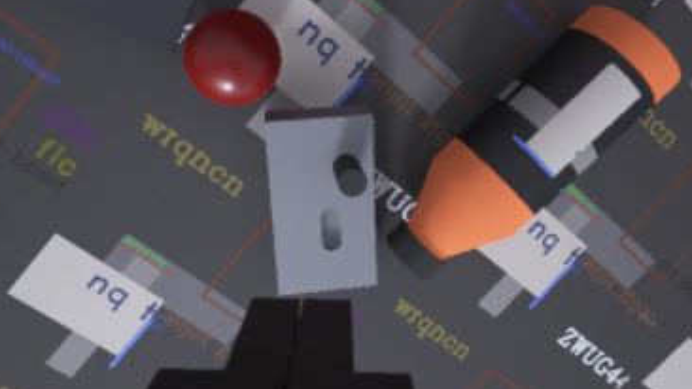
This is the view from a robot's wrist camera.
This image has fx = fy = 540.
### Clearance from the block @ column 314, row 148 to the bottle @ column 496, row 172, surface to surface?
approximately 5 mm

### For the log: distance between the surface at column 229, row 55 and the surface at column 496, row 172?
approximately 127 mm

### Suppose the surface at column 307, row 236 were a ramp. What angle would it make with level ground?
approximately 0°

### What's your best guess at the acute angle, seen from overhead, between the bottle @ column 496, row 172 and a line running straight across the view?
approximately 45°

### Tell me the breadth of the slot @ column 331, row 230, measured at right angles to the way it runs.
approximately 10 mm

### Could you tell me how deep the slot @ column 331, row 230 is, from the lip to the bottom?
approximately 5 mm

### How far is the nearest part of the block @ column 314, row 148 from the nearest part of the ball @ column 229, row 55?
approximately 11 mm

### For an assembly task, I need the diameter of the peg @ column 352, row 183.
approximately 13 mm

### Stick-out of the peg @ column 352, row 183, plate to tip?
approximately 23 mm

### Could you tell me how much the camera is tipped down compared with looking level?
approximately 67°

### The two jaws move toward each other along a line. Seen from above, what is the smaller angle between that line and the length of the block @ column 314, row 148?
approximately 86°

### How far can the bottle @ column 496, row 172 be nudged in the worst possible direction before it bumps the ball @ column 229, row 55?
approximately 86 mm

